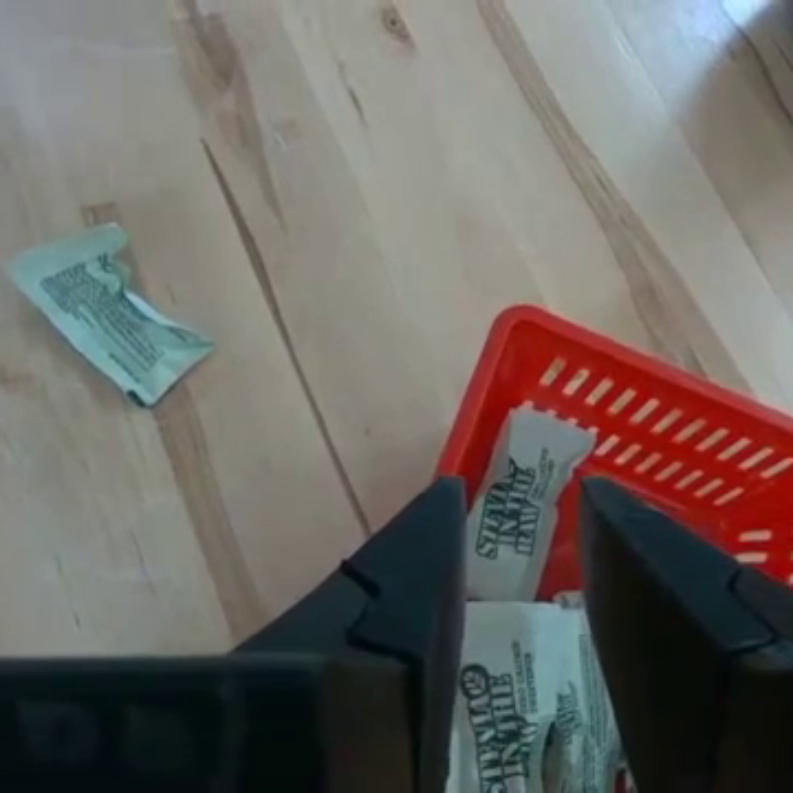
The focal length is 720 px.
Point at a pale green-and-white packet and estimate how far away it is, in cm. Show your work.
Location: (137, 344)
Endpoints: (56, 243), (179, 377)
Apparent size = sqrt((179 - 56)^2 + (377 - 243)^2) = 182 px
Real size: about 5.6 cm
Distance from the camera = focal length * real size / apparent size = 720 * 5.6 / 182 = 22.2 cm
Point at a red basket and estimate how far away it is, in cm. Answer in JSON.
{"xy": [774, 487], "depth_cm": 20.6}
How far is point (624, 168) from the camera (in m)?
0.270
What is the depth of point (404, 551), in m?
0.079
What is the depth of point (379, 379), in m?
0.225
